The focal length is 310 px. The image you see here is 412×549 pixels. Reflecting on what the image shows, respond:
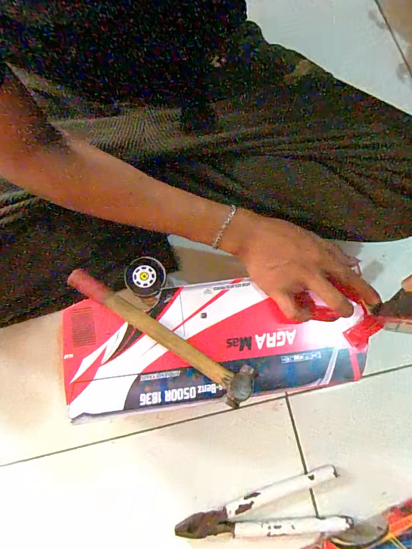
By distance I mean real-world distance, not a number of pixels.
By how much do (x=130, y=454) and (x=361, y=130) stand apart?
547 millimetres

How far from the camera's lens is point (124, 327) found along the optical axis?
36.5cm

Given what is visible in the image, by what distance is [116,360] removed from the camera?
354 mm

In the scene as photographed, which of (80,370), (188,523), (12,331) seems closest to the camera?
(80,370)

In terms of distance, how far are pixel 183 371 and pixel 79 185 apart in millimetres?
245

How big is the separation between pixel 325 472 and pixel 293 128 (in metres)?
0.456

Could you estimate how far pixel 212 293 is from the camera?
1.241 ft

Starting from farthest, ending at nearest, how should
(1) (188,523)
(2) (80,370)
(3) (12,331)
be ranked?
(3) (12,331) → (1) (188,523) → (2) (80,370)

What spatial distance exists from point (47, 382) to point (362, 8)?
919 mm

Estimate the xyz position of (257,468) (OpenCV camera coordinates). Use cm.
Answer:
(6.8, 26.0, 41.5)

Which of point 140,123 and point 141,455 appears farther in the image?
point 141,455

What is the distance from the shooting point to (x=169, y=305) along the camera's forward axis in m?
0.371

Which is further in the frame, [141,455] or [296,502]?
[141,455]

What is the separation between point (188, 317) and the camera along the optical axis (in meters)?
0.368

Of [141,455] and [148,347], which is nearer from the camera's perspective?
[148,347]

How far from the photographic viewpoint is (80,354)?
0.359 metres

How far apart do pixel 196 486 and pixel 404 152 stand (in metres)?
0.513

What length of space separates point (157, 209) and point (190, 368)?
19.3cm

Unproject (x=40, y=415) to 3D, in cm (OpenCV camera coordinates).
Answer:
(-23.6, 20.3, 45.3)

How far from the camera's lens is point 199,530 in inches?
15.28

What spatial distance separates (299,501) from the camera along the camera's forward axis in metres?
0.407

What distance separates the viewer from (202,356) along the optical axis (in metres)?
0.343

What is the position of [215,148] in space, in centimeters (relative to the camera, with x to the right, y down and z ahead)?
(1.4, -17.0, 42.9)
